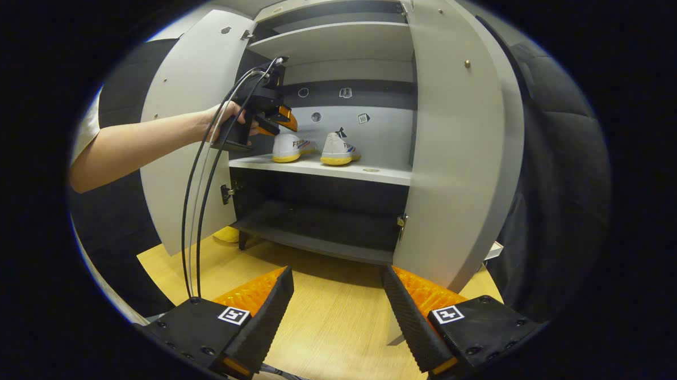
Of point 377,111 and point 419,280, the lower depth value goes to point 419,280.
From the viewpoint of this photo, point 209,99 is 30.9 cm away.
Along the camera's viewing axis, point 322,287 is 38.0 cm out.
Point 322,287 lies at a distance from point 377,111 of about 60.1 cm.
